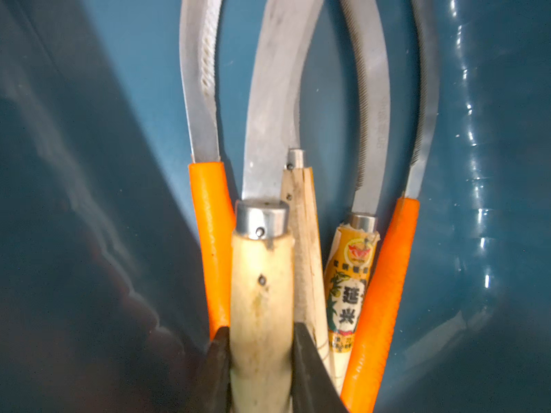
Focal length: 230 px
How far does the spot at (186, 382) lie from the point of view of this shot, in millimeters? Digits only.
117
Distance between the box at (39, 179) and the spot at (222, 199) please
Use millimeters. Digits only.
67
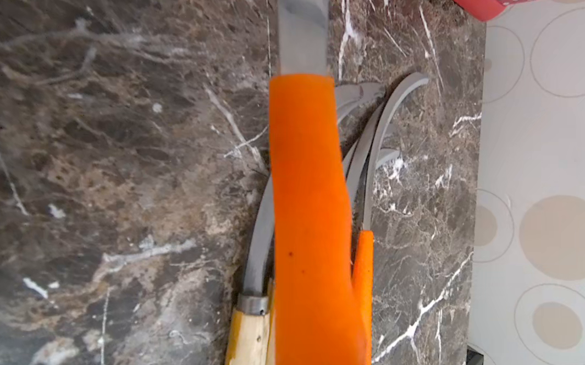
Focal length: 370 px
How far does the sickle at (310, 225) lie from the point of view of this shot, in millimeters? Digits only.
84
Distance between the sickle at (310, 225) and the spot at (540, 123) please
Use millimeters. Digits only.
517
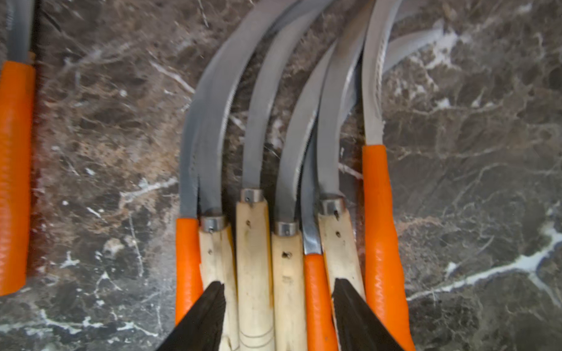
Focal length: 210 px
How far does the small sickles at (253, 261) lie from the point of view of this shot, in millimeters? Digits only.
127
Distance between the spot at (309, 103) and the spot at (382, 81) please
Use millimeters. Digits only.
53
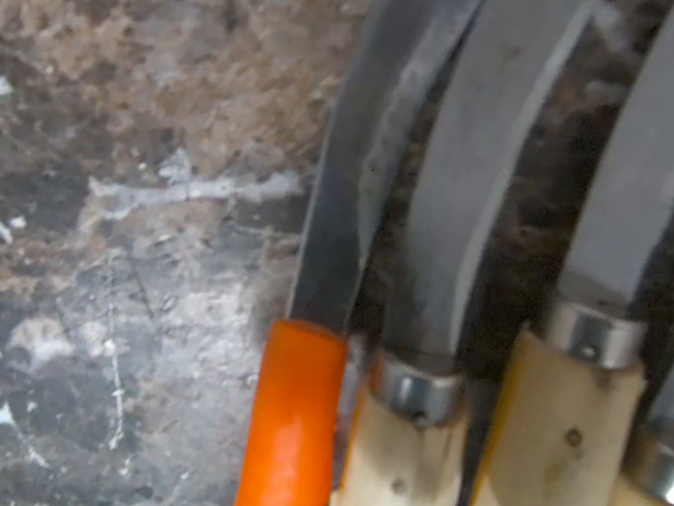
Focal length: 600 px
How far does the spot at (332, 429) lie from the point of view of this shot, in millimeters? Digits only.
122
Distance between the spot at (422, 246) and the spot at (483, 265) please
Use millimeters. Digits only.
18
